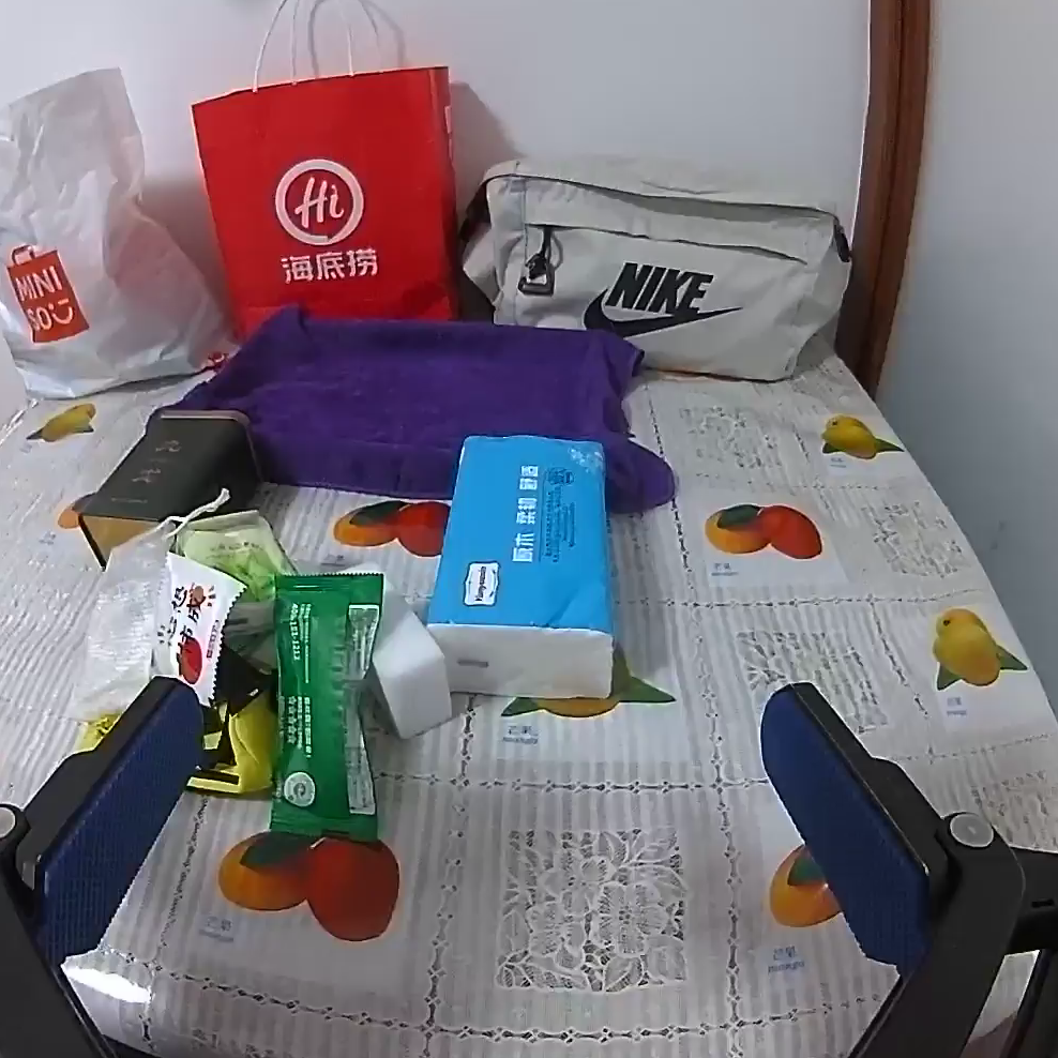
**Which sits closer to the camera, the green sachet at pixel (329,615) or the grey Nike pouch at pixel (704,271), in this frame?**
green sachet

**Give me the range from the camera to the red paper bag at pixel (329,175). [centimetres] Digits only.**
55

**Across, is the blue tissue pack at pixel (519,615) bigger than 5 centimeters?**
yes

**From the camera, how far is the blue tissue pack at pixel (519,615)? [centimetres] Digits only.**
30

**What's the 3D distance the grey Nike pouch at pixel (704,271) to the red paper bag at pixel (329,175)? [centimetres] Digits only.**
35

